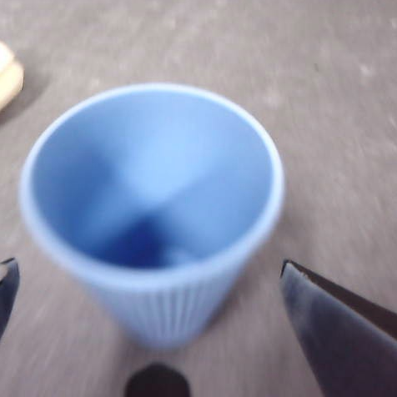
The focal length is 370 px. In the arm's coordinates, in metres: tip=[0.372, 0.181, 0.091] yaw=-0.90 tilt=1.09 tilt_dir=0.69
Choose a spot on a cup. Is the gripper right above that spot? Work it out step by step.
Cup: pixel (154, 206)
Spot straight below the gripper: (153, 339)
Error right in the image ≈ 0.001 m
Error up in the image ≈ 0.046 m
Image right, in the arm's axes = (cos(yaw), sin(yaw)) = (cos(-0.90), sin(-0.90)) = (0.622, -0.783)
Image up, in the arm's axes = (-sin(yaw), cos(yaw)) = (0.783, 0.622)
Move = error right · image right + error up · image up = 0.001 · (0.622, -0.783) + 0.046 · (0.783, 0.622) = (0.037, 0.028) m
Target = tip + move = (0.372, 0.181) + (0.037, 0.028) = (0.409, 0.209) m
Length of the move = √(0.037² + 0.028²) = 0.046 m
Lined up (within 0.02 m)? 0.046 ≥ 0.02, so no
